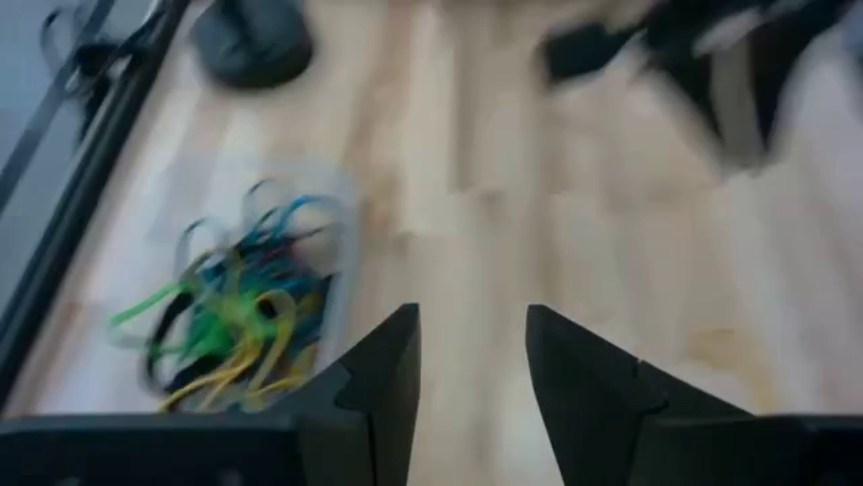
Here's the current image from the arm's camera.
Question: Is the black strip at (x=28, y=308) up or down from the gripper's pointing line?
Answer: Down.

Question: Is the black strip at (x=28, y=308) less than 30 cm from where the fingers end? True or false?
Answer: False.

